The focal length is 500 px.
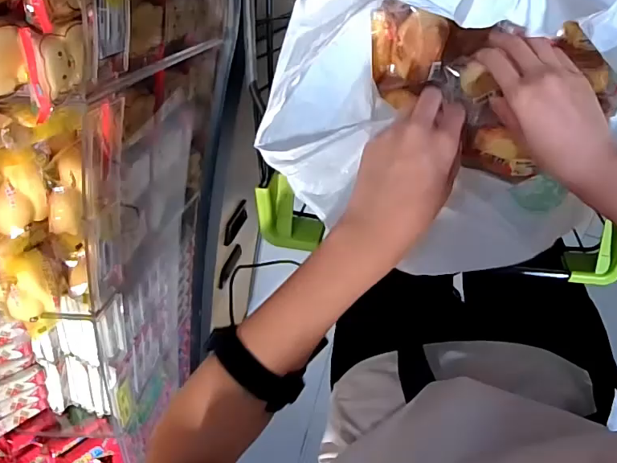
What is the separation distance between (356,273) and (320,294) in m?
0.027

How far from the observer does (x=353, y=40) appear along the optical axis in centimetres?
41.7

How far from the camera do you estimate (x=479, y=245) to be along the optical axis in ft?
1.259

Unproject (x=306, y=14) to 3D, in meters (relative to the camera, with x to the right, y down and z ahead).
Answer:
(-0.007, -0.170, 0.367)

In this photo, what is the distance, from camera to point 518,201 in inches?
16.53

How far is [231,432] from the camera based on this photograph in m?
0.310

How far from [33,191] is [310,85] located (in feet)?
0.848

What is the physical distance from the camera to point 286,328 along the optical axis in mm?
318

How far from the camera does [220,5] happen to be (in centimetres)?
57.2

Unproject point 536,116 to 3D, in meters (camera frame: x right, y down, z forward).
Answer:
(0.154, -0.077, 0.305)

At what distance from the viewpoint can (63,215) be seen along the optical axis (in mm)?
405

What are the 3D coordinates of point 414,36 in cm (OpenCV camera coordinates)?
(9.4, -18.0, 42.5)

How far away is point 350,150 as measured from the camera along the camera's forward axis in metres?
0.392

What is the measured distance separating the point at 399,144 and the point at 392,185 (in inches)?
1.21

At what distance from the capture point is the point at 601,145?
0.285m
